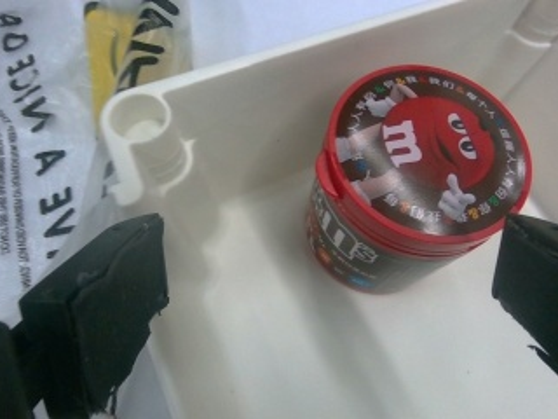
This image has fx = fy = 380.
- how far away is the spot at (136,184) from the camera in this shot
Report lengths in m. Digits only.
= 0.099
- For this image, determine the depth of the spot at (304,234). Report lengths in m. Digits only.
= 0.178
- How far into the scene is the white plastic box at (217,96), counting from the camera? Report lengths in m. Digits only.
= 0.121
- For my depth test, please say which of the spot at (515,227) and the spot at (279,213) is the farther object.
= spot at (279,213)
